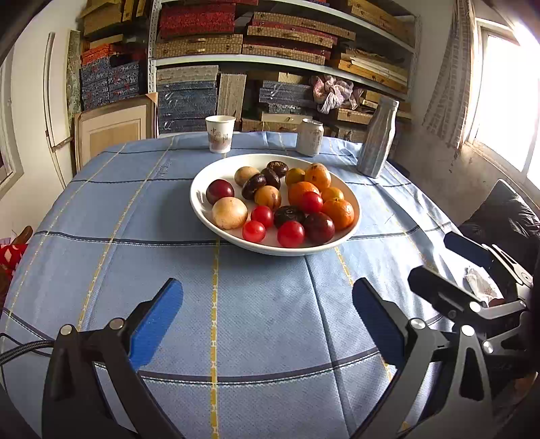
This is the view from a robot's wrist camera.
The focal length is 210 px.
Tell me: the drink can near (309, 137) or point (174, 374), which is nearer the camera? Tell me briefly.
Of the drink can near (309, 137) and point (174, 374), the shallower in depth is point (174, 374).
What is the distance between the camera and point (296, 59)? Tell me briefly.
Seen from the camera, point (296, 59) lies at a depth of 99.1cm.
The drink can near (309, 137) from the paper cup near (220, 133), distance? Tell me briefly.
Straight-line distance, the drink can near (309, 137) to the paper cup near (220, 133): 21.7cm.
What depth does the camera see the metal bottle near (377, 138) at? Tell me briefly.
The z-distance from the camera to the metal bottle near (377, 138) is 42.0cm.
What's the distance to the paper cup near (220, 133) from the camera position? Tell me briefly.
Relative to the camera, the paper cup near (220, 133) sits at a depth of 44.0cm.
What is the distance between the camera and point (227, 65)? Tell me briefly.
The camera sees point (227, 65) at a depth of 106.6cm.
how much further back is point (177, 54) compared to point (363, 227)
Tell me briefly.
Taking point (363, 227) as the reference, point (177, 54) is farther away by 51.6cm.
